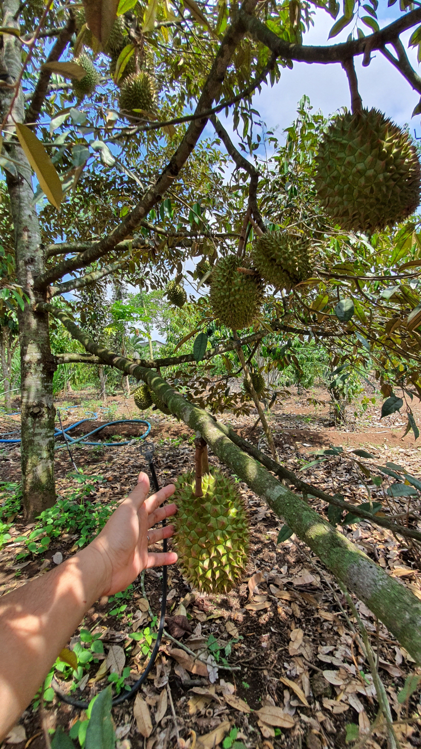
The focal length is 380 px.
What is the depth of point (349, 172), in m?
0.618
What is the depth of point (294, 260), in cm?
77.4
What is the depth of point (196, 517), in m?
0.685
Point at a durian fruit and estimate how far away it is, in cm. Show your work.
Pixel: (211, 532)
Opposite edges: (205, 475), (216, 591)
Apparent span = sqrt((216 - 205)^2 + (591 - 475)^2) = 117 px
Actual span ≈ 21.0 cm
Depth = focal length * actual span / apparent span = 380 * 21.0 / 117 = 68.2 cm
